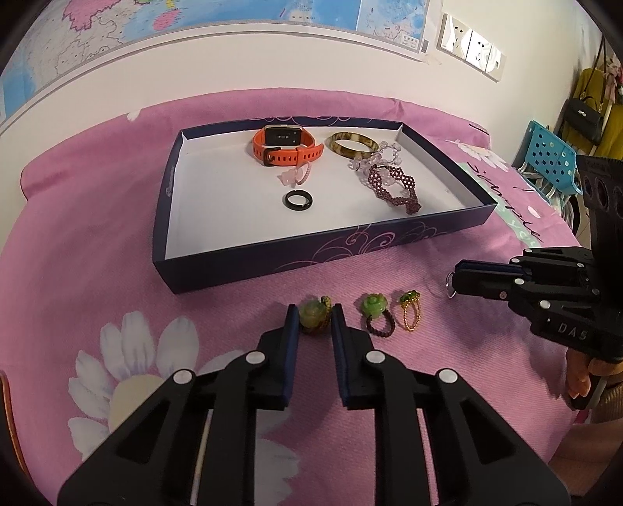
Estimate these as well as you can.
Give me the depth of the point at (144,146). Report lengths in millimetres. Answer: 250 mm
is the point at (505,289) more distant from the lens than the point at (374,201) Answer: No
What distance separates the point at (395,71) from the camera (millimetres)? Answer: 319 mm
What is the depth value of the point at (420,309) (millimetres)? Answer: 142 mm
Find the distance between the point at (366,378) and the camera. Report lengths in millimetres. Answer: 72 mm
Roughly how far is the point at (395,71) from the point at (374,201) in the actual scene (millimetres)? Answer: 312 mm
